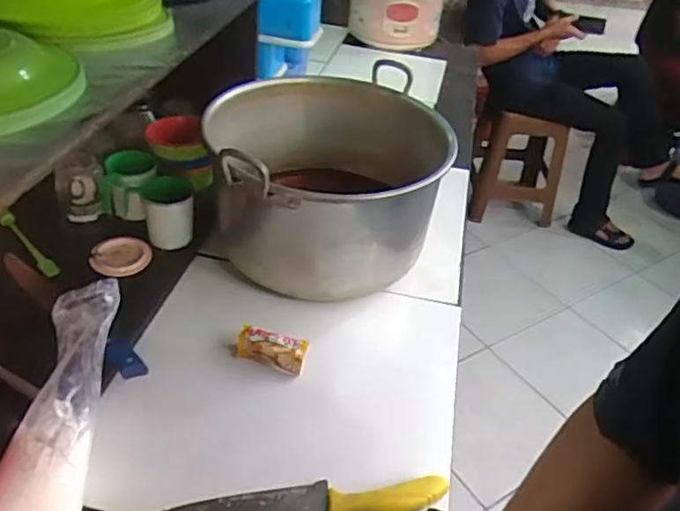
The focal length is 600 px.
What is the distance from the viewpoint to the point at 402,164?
101.5cm

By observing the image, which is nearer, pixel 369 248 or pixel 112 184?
pixel 369 248

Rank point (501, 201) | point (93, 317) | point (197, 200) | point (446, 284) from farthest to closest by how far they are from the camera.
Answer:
point (501, 201) → point (197, 200) → point (446, 284) → point (93, 317)

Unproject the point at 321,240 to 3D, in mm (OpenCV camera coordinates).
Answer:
(-24, -20, 760)

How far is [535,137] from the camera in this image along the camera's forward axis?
2.672 m

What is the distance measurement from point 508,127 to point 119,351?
219.8 centimetres

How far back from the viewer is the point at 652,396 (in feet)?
1.220

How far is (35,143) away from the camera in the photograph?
49.9cm

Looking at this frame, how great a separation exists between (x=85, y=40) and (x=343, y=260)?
39.5cm

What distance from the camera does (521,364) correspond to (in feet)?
6.856

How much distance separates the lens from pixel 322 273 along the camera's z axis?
2.642 feet

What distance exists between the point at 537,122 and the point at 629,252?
730 mm

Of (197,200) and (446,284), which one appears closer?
(446,284)

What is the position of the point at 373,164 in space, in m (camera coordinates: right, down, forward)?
(0.059, -0.158, 1.034)

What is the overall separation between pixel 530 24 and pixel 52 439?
2278 mm

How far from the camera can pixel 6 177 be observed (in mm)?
467

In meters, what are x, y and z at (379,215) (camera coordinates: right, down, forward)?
(0.049, -0.050, 0.744)

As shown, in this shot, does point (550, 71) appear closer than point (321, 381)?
No

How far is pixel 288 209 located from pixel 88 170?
13.93 inches

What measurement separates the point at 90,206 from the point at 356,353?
458 millimetres

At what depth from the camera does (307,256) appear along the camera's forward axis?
0.787 meters

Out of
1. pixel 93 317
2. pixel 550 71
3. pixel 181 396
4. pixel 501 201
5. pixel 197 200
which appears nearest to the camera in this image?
pixel 93 317

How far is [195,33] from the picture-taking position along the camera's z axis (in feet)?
2.479
